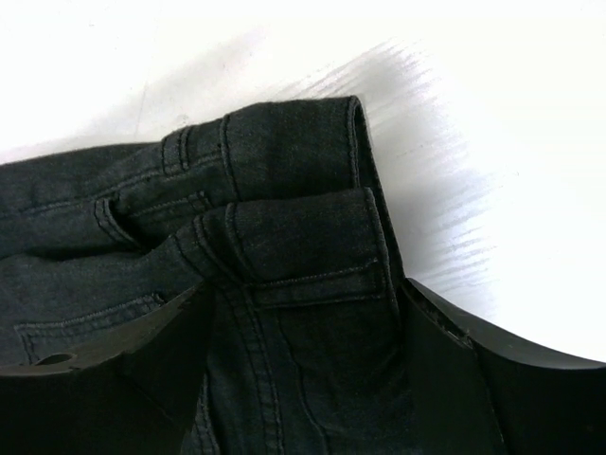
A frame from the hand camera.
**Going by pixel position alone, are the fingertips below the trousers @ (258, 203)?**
yes

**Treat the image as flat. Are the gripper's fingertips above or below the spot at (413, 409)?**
above

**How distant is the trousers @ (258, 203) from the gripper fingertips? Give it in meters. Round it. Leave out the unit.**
0.04

